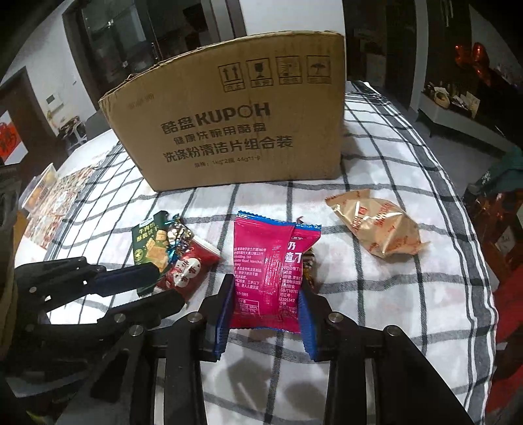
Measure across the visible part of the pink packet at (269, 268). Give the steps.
Physical size ≈ 6.6 cm
Opposite edges: (259, 327), (278, 220)
Size in pixels = √((278 - 259)² + (327 - 220)²) = 109 px
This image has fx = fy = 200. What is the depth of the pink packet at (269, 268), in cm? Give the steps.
Depth = focal length · physical size / size in pixels = 200 · 6.6 / 109 = 12.1 cm
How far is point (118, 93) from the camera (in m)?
0.118
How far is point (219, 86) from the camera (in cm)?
12.6
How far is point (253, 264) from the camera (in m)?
0.112
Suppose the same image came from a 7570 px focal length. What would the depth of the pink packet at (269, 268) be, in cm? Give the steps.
Depth = focal length · physical size / size in pixels = 7570 · 6.6 / 109 = 458.4 cm
